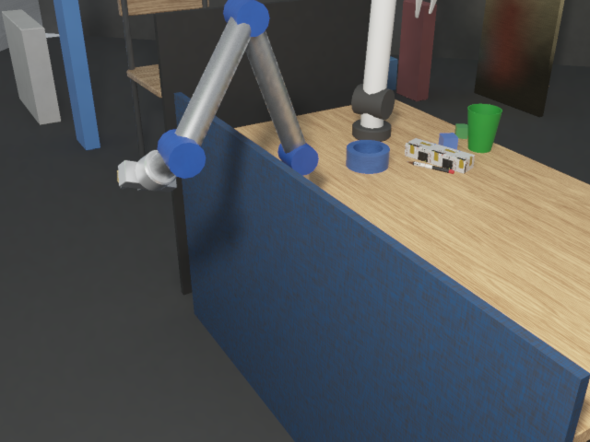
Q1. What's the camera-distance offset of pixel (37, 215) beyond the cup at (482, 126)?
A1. About 1.04 m.

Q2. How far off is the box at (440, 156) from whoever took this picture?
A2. About 1.69 m.

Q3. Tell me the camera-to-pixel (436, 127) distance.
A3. About 1.96 m.

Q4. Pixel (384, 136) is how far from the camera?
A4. About 1.85 m.

